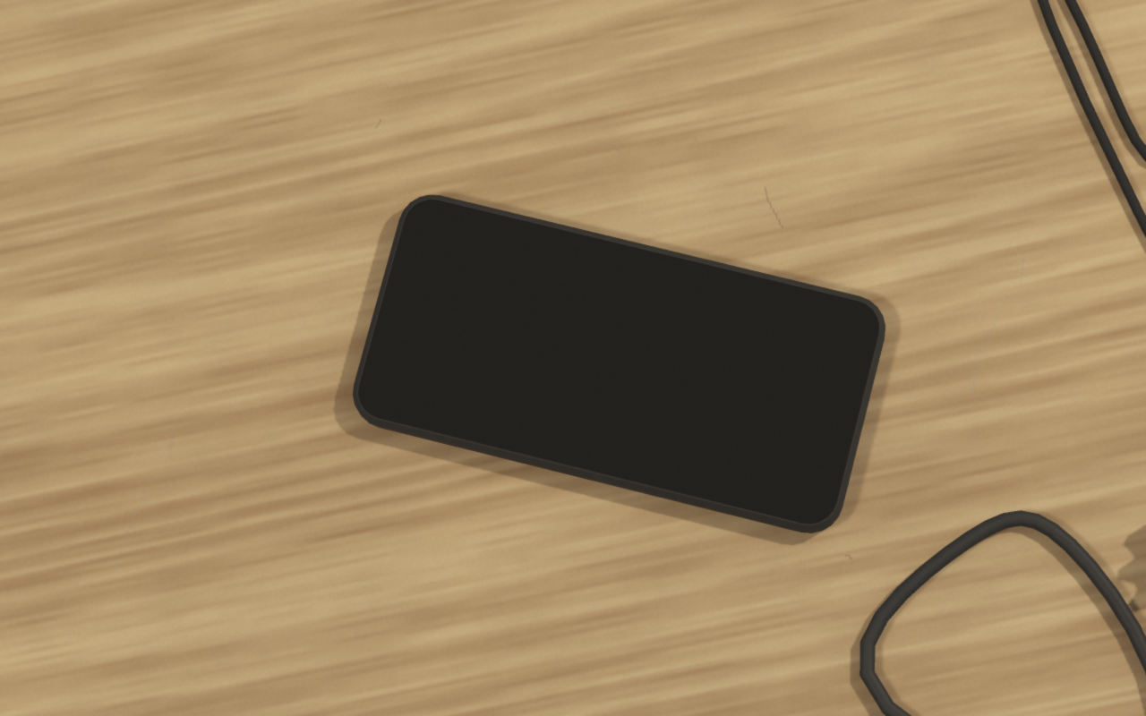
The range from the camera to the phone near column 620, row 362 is 106.0 centimetres.
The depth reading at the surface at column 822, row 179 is 107.6 centimetres.
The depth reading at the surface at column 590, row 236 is 106.8 centimetres.
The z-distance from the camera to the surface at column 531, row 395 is 106.0 centimetres.
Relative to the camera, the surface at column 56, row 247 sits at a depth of 108.7 centimetres.
